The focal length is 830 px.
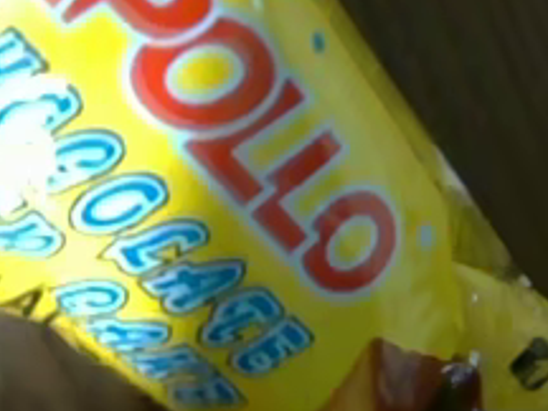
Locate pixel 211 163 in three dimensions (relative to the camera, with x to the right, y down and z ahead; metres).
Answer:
(-0.005, -0.003, 0.066)

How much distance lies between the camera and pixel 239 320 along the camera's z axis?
7.0 cm

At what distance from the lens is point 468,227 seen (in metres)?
0.10

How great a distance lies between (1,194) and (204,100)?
1.9 cm

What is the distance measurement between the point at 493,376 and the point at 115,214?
0.05 m

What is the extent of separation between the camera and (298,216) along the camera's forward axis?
6.9 cm

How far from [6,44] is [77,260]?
0.74 inches

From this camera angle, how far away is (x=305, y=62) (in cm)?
6.8

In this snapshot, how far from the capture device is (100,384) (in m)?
0.10

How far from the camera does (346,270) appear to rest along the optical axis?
71 mm

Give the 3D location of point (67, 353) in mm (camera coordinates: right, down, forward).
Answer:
(-22, 16, 95)

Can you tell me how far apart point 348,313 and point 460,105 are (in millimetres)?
42

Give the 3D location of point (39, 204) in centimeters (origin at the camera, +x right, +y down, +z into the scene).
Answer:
(-1.9, 0.0, 6.9)

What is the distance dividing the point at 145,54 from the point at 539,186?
0.212 feet

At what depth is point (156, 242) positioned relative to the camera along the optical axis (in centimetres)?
6.8

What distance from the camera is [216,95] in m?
0.06

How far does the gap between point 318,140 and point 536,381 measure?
0.05 meters

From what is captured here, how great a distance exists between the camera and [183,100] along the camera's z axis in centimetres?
6.4
